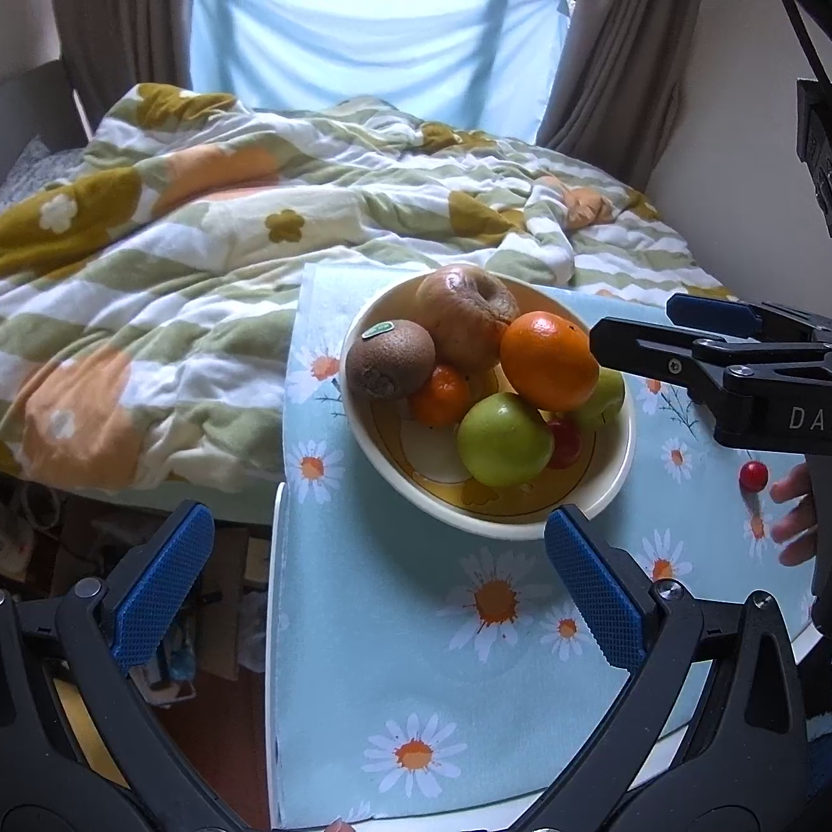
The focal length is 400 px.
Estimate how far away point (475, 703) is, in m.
0.157
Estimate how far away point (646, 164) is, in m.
1.048
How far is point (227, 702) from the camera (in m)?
0.505
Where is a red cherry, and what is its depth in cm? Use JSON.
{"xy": [567, 437], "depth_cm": 21.9}
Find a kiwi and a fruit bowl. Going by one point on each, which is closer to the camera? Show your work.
Kiwi: at (389, 362), depth ≈ 19.8 cm
Fruit bowl: at (417, 457), depth ≈ 23.0 cm
Comparison: 19.8 < 23.0
Answer: kiwi
